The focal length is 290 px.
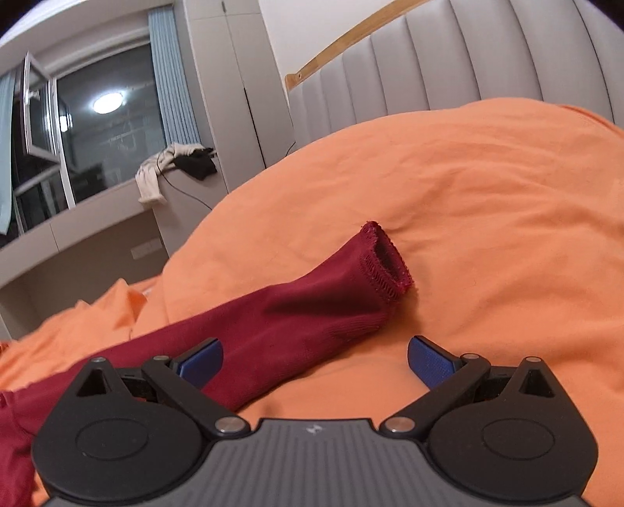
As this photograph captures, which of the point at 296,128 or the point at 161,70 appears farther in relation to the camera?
the point at 161,70

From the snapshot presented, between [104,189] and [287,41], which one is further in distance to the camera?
[104,189]

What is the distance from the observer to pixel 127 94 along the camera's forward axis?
1.80 m

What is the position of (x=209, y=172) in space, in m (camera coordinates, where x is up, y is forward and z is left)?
(0.575, 1.555, 0.630)

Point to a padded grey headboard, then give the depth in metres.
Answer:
(448, 70), 0.554 metres

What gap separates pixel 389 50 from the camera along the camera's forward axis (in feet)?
2.17

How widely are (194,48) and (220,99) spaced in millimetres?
447

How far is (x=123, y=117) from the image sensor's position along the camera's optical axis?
184.7 cm

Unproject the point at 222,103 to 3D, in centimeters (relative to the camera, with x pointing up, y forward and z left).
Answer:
(103.8, 152.0, 58.2)

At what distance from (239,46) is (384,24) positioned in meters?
1.32

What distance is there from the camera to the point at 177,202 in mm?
1514

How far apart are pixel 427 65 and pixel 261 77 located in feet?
4.58

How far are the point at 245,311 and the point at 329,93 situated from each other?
1051 mm

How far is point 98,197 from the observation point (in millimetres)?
1276

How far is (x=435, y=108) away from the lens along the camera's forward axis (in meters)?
0.64

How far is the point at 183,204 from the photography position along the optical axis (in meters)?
1.53

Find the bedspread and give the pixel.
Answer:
(487, 203)

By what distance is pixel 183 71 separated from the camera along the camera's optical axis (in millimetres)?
1666

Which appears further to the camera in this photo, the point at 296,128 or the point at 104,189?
the point at 104,189
